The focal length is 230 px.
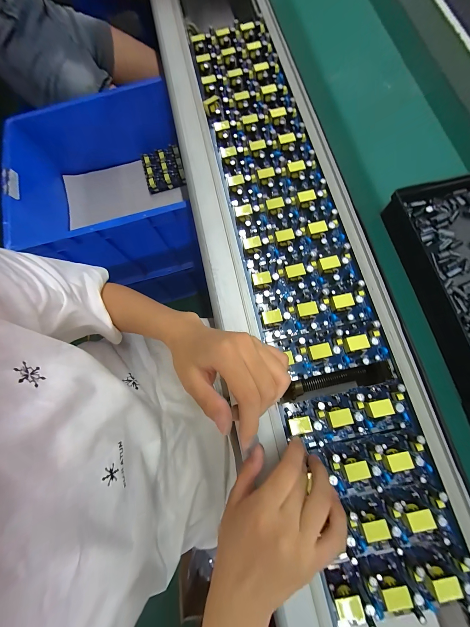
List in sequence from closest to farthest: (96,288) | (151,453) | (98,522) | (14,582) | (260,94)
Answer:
(14,582), (98,522), (151,453), (96,288), (260,94)

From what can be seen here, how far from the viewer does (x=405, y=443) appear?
236 mm

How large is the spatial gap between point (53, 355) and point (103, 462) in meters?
0.110

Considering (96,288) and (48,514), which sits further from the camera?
(96,288)

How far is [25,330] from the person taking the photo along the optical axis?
0.193 m

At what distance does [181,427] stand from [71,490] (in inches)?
7.51

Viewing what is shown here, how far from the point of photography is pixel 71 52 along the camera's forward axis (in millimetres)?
659

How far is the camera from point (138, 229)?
1.826 ft

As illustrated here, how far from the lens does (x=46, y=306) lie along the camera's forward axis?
0.729 feet

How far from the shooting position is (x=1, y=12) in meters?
0.586

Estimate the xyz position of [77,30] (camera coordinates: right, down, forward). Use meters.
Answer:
(-0.525, -0.946, 0.767)

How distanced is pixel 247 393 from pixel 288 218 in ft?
0.781

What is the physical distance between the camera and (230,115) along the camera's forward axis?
1.136 ft

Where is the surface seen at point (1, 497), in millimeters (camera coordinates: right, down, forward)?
(-139, 110, 137)

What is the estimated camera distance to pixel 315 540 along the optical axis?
171 mm

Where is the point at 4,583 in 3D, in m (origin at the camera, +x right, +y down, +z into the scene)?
(-0.122, 0.143, 0.122)

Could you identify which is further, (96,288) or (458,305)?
(96,288)

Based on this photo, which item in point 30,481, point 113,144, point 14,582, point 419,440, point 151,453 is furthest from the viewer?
point 113,144

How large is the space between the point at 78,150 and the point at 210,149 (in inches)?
24.68

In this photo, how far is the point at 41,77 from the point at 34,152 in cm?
20.9

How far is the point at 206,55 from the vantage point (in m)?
0.371

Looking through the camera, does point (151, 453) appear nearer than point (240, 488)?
No

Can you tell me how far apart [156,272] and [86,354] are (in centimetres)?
58.5
